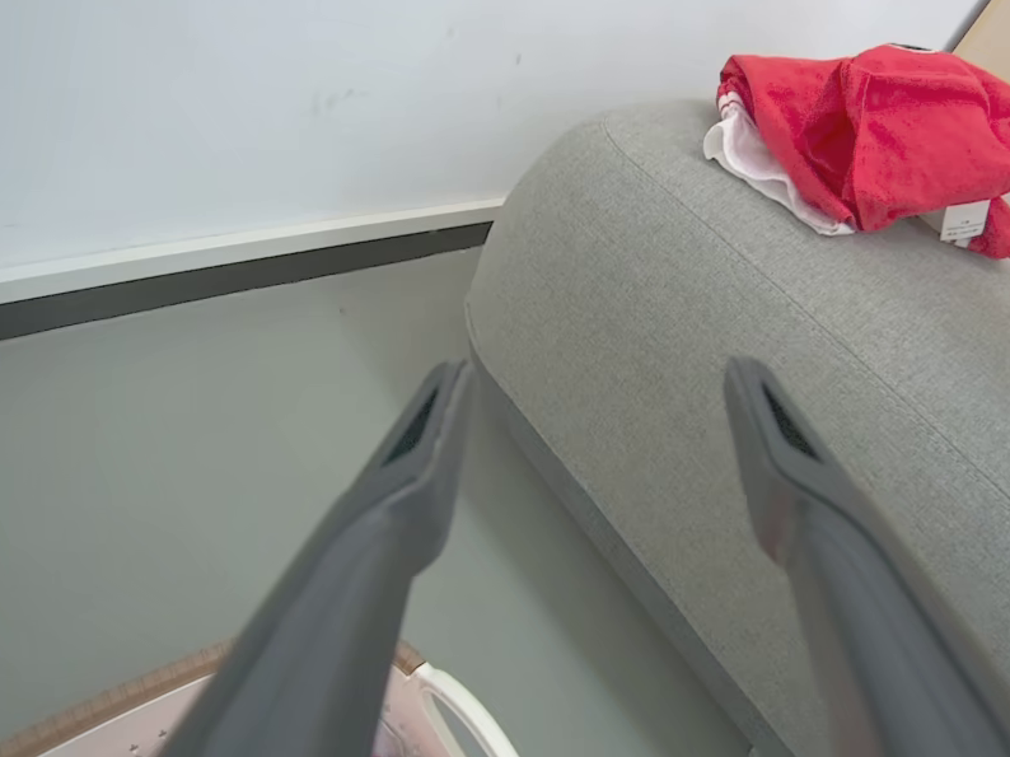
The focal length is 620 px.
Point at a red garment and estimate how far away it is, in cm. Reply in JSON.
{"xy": [903, 134], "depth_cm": 37.4}
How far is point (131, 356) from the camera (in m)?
0.52
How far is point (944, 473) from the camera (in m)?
0.32
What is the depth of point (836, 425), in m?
0.34
